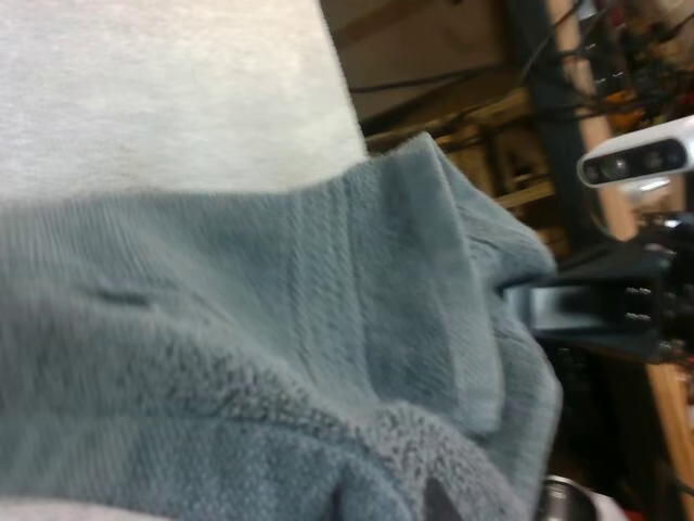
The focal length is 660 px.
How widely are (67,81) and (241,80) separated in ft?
0.451

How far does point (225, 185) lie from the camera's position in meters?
0.404

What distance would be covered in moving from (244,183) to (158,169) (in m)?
0.069

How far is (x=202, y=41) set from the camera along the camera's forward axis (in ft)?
1.356

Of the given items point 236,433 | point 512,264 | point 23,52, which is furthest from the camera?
point 23,52

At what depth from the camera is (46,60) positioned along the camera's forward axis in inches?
12.34

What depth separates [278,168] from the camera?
456 millimetres

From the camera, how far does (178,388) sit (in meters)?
0.129

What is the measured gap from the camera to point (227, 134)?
0.416m

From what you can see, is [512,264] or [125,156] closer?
[512,264]

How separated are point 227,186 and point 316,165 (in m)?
0.107

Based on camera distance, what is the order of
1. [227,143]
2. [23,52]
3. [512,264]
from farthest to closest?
[227,143] → [23,52] → [512,264]

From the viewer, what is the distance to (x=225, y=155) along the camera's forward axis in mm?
410

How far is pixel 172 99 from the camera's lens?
381 millimetres

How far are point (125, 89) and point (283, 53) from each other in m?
0.167

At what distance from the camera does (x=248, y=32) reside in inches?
18.00

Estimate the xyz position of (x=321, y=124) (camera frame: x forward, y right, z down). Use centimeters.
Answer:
(51.7, -3.1, -11.6)

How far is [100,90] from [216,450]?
26.8cm

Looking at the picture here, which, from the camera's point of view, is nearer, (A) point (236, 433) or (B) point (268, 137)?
(A) point (236, 433)

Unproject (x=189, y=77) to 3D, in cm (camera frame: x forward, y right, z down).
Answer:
(39.7, -10.2, -11.6)

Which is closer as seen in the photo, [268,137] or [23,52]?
[23,52]

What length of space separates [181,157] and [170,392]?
272mm

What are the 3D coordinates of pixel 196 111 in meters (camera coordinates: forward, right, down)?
(0.397, -0.098, -0.096)
